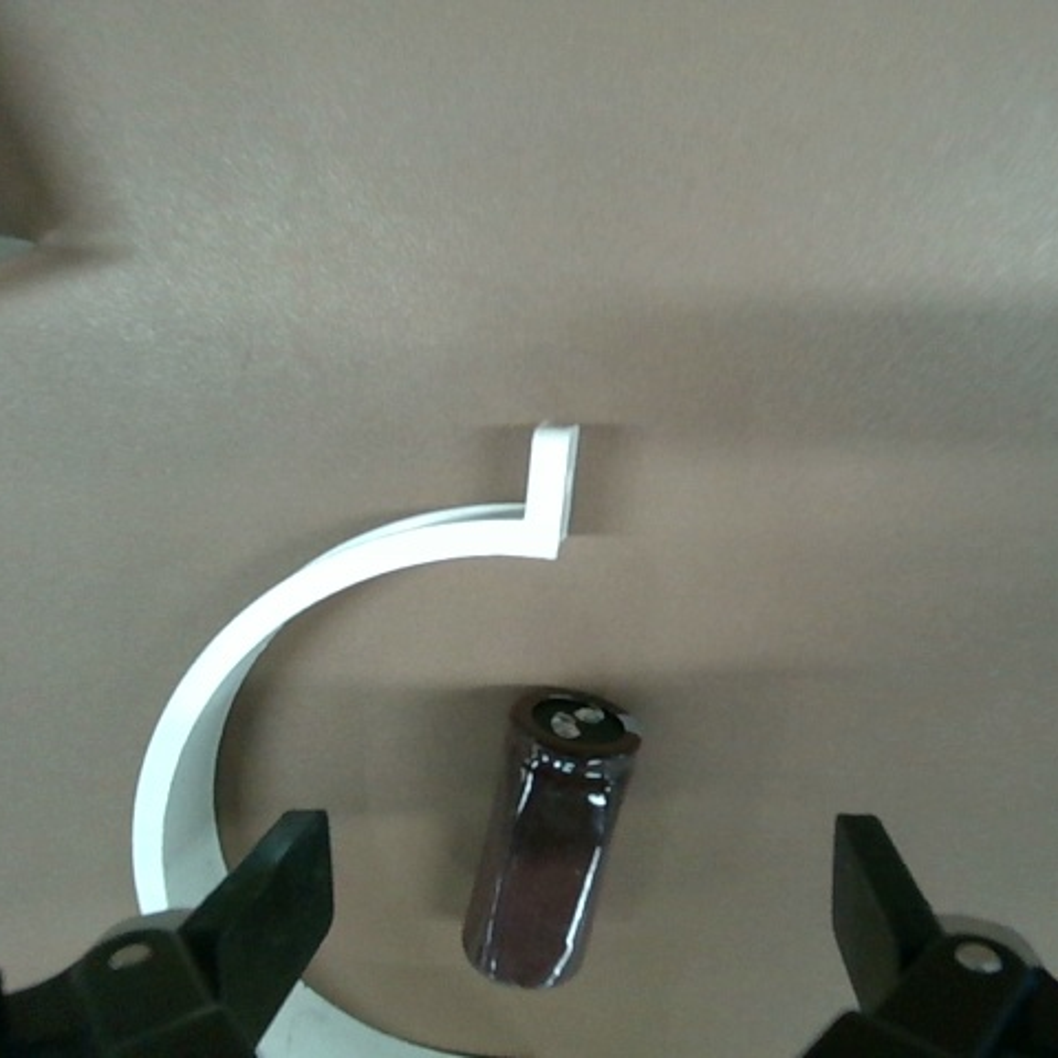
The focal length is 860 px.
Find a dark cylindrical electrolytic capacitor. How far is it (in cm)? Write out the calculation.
Position in the image: (571, 743)
Opposite edges: (518, 983), (583, 693)
Size in pixels = √((583 − 518)² + (983 − 693)²) = 297 px
Physical size ≈ 6.6 cm
Distance from the camera = focal length × physical size / size in pixels = 860 × 6.6 / 297 = 19.1 cm
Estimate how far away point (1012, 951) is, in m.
0.10
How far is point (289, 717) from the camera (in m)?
0.20
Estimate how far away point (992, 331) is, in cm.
18.4
